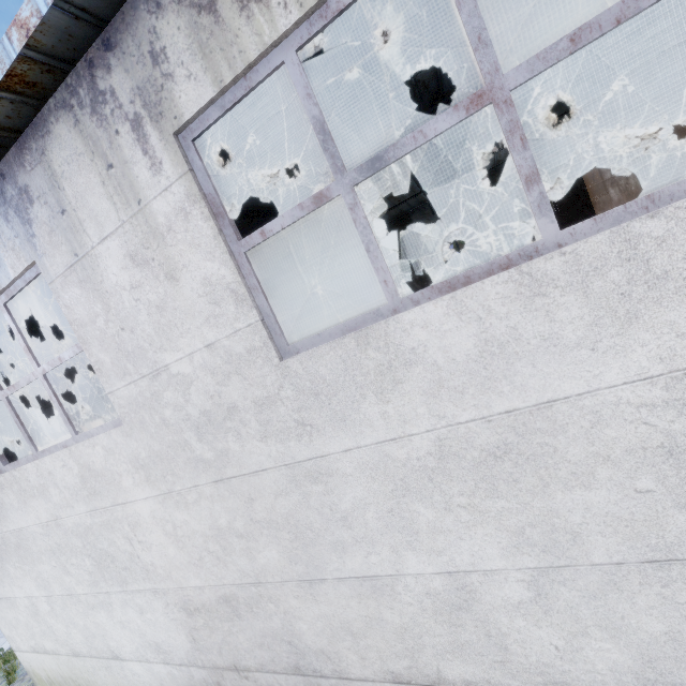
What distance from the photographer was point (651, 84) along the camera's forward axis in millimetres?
8375

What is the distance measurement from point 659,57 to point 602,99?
341 centimetres

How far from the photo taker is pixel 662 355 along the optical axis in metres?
2.10

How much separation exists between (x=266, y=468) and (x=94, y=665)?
6.34 metres

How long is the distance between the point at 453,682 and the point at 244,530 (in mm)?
2541

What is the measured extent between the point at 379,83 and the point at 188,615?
8.92 meters

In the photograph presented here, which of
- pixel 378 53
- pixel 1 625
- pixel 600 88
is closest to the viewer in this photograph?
pixel 378 53

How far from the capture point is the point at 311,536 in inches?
137

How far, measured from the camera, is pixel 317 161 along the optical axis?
339 inches

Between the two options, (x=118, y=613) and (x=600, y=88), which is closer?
(x=118, y=613)

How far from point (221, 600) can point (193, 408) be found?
265cm

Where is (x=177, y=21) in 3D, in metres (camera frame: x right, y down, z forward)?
(-1.25, -2.42, 2.59)

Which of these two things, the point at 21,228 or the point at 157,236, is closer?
the point at 157,236

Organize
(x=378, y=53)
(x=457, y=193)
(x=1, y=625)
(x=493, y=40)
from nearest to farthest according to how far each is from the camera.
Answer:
1. (x=378, y=53)
2. (x=493, y=40)
3. (x=1, y=625)
4. (x=457, y=193)

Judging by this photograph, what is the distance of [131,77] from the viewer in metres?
2.84

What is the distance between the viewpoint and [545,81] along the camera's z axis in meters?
10.0

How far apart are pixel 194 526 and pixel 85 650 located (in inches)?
186

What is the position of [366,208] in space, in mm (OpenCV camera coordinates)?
(980, -5720, 14586)

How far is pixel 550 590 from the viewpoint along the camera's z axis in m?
2.75

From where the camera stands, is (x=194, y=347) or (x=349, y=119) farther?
(x=349, y=119)

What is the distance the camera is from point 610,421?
2.29m

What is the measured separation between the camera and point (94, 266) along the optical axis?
3.55 m

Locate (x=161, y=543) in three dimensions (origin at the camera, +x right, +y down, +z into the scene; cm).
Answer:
(-235, 260, 443)
